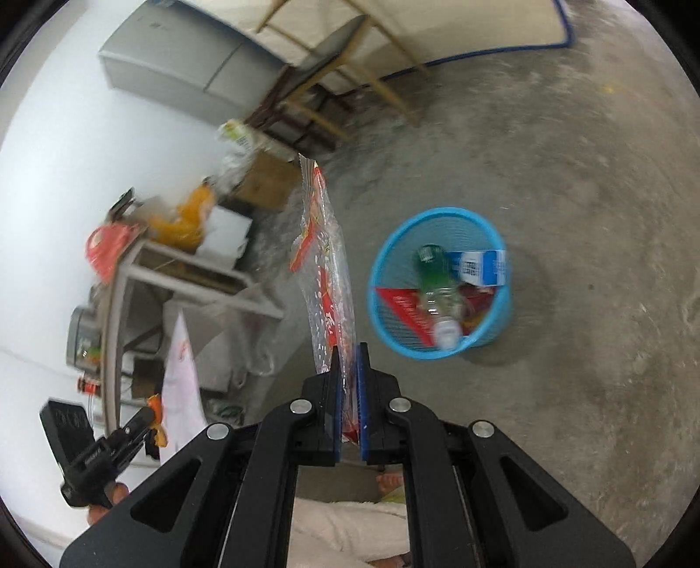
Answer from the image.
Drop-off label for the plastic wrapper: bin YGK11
Would you say the surface at (275, 311) lies more than 200cm from where the camera is? Return a boolean.
Answer:
false
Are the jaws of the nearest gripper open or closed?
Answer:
The jaws are closed together, pinching something between them.
Depth to the surface at (335, 143), please. Roughly is fine.
Answer:
approximately 122cm
Which is nearer to us in this shot, the blue-white carton seen at (479, 267) or the green bottle seen at (435, 280)?
Answer:
the blue-white carton
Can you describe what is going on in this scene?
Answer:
A black gripper is holding a clear plastic wrapper with red and orange markings above a worn concrete floor. A basket with packaging in it sits on the floor nearby. Around the room there are wooden chairs, a cluttered table, boxes and bags, and part of a person and a second black gripper are visible at the lower left.
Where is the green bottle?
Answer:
The green bottle is inside the round blue basket on the floor.
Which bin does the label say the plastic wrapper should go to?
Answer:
The label says the plastic wrapper should go to bin YGK11.
